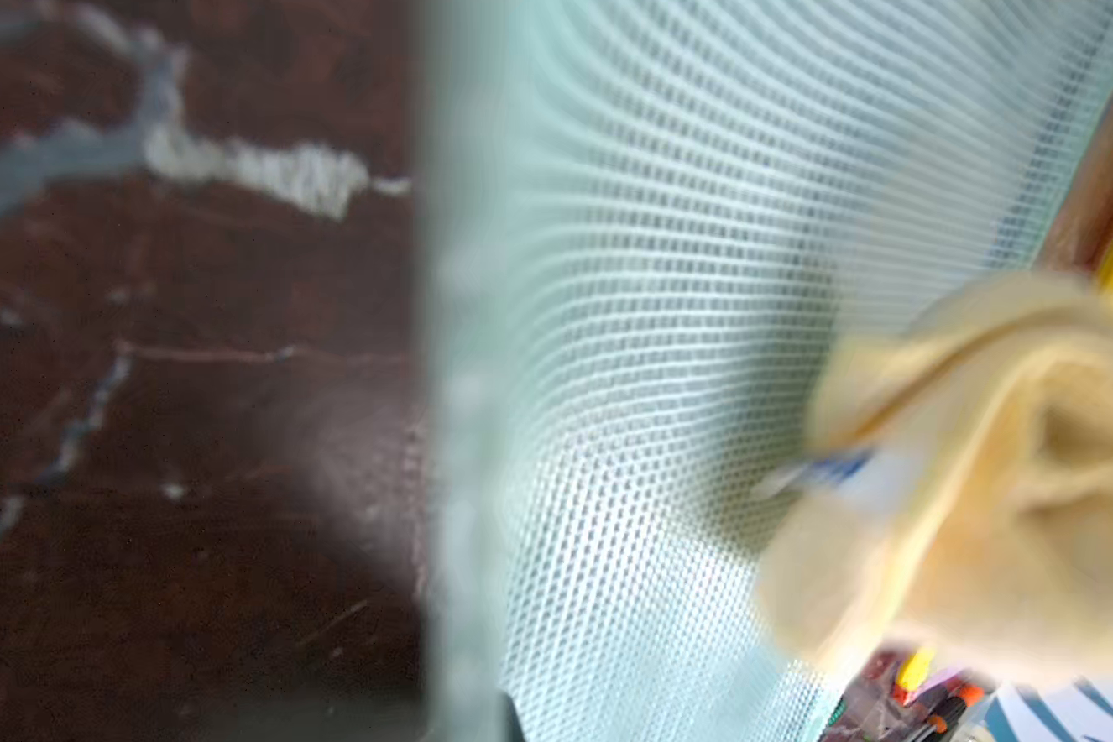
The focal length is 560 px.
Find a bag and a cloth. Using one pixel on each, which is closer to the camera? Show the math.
Bag: pixel (677, 244), depth ≈ 8.0 cm
Cloth: pixel (1033, 504), depth ≈ 10.1 cm
Depths: 8.0 < 10.1
Closer to the camera: bag
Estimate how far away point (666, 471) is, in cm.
10.5
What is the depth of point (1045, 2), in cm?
11.0
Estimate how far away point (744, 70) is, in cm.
7.2
